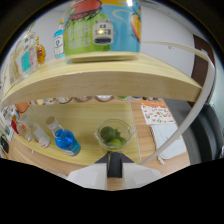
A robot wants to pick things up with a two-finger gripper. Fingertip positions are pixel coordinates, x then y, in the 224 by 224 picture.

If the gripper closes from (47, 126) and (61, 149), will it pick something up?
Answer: Yes

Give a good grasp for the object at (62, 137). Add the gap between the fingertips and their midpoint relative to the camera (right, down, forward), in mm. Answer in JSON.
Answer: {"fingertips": [[56, 146], [67, 121]], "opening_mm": 49, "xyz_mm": [-80, 33, 121]}

